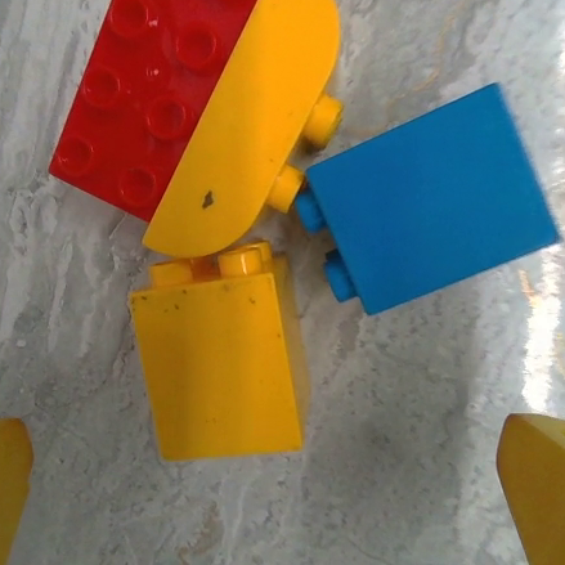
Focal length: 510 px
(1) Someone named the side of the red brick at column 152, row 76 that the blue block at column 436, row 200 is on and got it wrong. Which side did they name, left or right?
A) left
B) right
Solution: A
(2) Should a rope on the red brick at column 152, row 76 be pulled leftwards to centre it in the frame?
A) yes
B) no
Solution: B
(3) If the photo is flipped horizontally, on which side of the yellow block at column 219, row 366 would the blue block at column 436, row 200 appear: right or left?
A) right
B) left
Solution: B
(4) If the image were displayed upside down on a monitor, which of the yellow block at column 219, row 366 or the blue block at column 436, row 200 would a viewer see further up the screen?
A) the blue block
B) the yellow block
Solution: B
